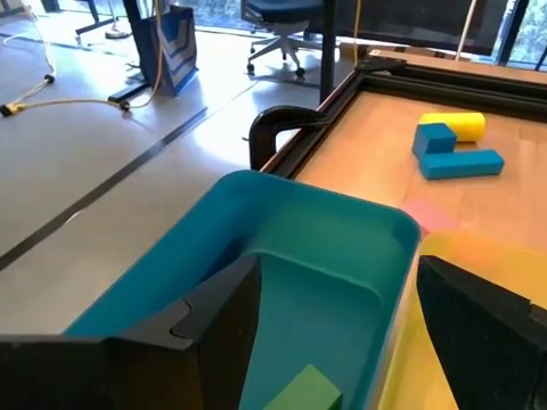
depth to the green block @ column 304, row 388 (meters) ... 0.19
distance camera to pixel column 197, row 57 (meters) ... 3.12
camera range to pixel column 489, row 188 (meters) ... 0.32
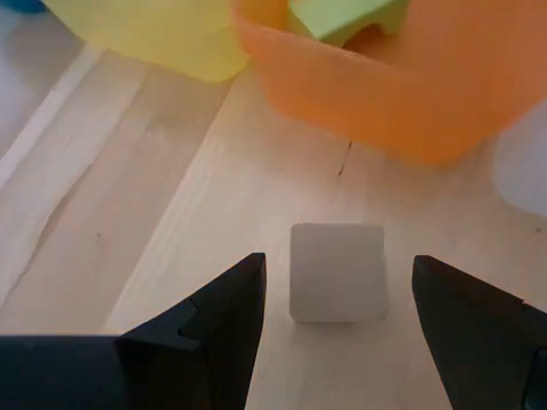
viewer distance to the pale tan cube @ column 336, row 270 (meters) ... 0.11
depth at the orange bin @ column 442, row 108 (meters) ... 0.13
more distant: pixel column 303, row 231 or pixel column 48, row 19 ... pixel column 48, row 19
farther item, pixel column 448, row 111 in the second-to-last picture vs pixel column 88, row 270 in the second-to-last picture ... pixel column 88, row 270 in the second-to-last picture
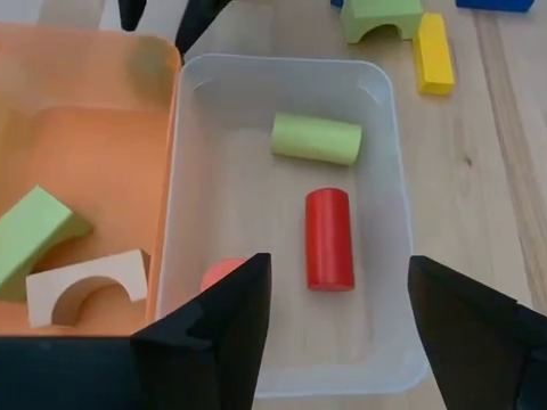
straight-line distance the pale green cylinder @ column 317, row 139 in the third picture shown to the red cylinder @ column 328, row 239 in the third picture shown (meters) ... 0.07
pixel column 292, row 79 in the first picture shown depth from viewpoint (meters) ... 2.74
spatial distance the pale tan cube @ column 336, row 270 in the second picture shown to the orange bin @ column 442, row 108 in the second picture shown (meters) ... 0.08
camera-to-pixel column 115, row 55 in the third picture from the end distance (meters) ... 3.23
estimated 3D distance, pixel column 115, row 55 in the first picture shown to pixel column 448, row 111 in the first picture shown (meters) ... 3.39
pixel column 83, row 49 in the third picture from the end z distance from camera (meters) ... 3.37
